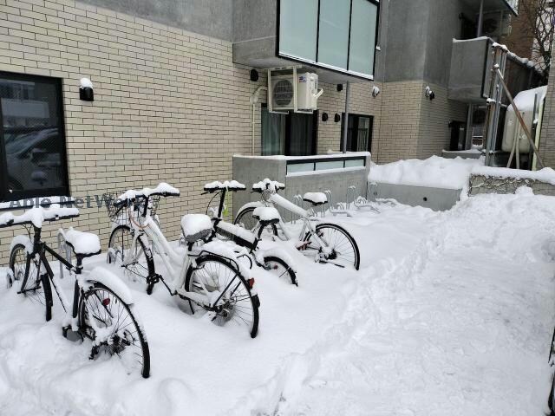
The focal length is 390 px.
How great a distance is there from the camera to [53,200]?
500 centimetres

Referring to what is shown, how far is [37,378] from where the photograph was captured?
8.78 ft

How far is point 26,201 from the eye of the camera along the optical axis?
195 inches

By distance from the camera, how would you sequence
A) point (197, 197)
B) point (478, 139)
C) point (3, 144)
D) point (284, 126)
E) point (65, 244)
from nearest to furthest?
point (65, 244) < point (3, 144) < point (197, 197) < point (284, 126) < point (478, 139)

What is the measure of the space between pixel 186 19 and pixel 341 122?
5517 mm

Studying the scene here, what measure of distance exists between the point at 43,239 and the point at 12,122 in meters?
1.54

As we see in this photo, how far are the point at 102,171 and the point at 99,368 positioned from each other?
3668 millimetres

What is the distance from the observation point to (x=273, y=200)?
15.9 ft

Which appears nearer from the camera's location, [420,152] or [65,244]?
[65,244]

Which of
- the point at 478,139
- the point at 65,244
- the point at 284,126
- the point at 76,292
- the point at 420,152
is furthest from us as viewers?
the point at 478,139

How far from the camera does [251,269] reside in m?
4.12

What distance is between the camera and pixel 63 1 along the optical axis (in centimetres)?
504

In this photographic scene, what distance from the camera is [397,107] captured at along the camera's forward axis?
40.8 feet

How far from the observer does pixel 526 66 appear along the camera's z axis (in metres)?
14.6

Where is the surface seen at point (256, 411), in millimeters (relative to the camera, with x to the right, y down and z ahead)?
(-136, 1303, 2518)

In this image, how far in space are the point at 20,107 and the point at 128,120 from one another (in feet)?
4.57

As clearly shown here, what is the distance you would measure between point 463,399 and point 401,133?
10.6 metres

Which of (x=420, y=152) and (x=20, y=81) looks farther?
(x=420, y=152)

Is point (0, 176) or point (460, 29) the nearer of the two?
point (0, 176)

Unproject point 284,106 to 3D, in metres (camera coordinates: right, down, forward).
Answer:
(0.13, -2.09, 8.06)

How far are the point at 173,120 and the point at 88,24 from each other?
1789mm

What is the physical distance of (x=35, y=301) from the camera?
11.6 ft

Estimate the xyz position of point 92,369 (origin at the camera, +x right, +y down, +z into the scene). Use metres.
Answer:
(-1.25, 1.09, 2.65)
